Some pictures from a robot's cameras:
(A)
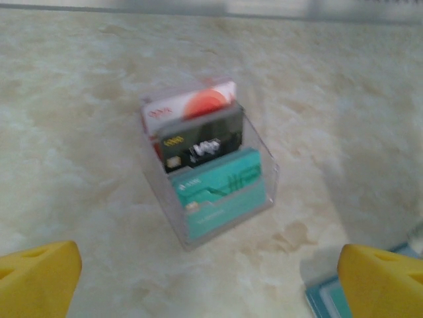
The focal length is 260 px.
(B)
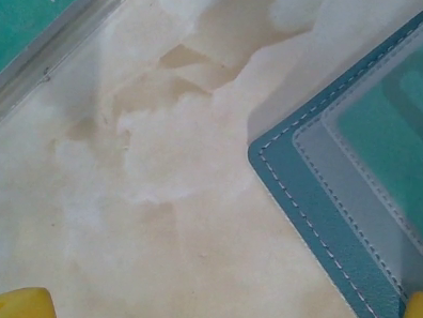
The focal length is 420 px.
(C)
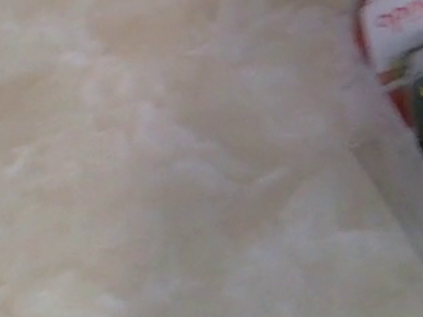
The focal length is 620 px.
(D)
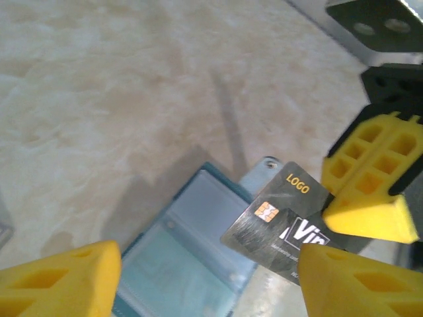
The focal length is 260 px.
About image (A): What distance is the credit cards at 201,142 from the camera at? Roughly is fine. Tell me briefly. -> Maybe 9 inches.
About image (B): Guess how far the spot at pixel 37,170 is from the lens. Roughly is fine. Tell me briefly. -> The camera is 5 inches from the spot at pixel 37,170.
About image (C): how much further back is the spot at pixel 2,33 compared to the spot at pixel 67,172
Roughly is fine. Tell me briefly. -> About 2 inches further away.
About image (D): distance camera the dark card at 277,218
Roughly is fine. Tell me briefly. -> Somewhere near 5 inches.
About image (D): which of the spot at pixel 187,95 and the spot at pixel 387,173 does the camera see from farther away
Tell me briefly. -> The spot at pixel 187,95 is the more distant one.
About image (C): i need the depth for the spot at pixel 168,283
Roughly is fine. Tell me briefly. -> Roughly 10 inches from the viewpoint.
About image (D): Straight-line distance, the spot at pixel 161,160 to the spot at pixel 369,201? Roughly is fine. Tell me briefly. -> roughly 8 inches
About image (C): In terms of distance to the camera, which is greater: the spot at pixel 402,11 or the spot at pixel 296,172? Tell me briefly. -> It's the spot at pixel 296,172.
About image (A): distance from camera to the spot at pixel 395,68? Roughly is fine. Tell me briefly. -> It's about 19 inches away.
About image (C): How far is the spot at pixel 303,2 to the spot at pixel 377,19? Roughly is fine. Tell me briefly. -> Just about 4 inches.
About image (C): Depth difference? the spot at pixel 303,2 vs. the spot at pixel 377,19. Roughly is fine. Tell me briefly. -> 4 inches farther.
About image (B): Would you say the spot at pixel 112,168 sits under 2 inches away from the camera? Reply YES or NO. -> NO
